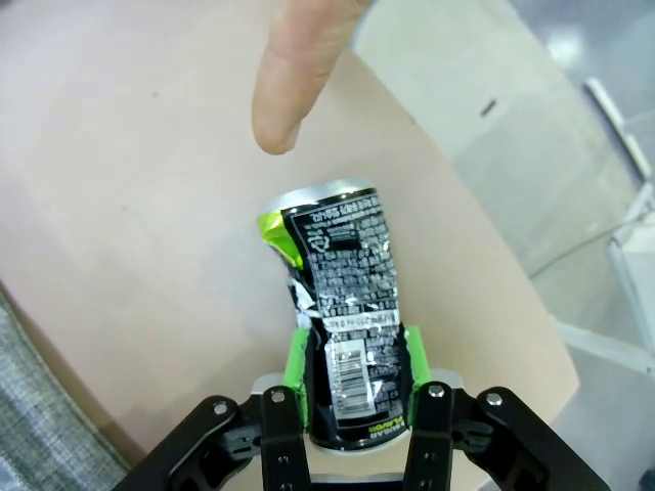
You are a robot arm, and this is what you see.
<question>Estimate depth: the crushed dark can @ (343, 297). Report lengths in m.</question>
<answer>0.138 m</answer>
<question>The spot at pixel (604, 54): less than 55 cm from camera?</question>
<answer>No</answer>
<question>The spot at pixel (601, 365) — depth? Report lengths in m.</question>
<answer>1.185 m</answer>
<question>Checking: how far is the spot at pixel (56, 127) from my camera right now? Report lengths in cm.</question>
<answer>16.9 cm</answer>
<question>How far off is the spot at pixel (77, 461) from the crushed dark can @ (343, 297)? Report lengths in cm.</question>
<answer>15.5 cm</answer>
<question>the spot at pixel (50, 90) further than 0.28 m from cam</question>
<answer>No</answer>
